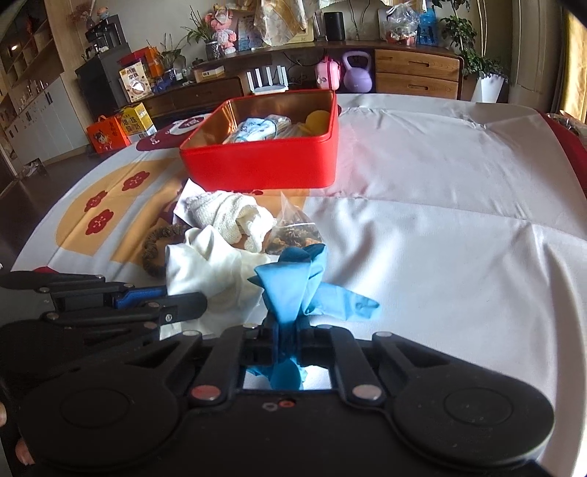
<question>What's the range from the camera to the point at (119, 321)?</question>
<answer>around 11.6 centimetres</answer>
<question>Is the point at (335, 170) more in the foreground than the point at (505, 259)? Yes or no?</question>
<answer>no</answer>
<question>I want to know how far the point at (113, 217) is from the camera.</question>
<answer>around 34.1 centimetres</answer>
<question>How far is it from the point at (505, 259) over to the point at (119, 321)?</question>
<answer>around 29.7 centimetres</answer>
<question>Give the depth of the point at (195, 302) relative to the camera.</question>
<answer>around 17.7 centimetres</answer>
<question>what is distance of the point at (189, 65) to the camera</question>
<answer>around 173.3 centimetres</answer>
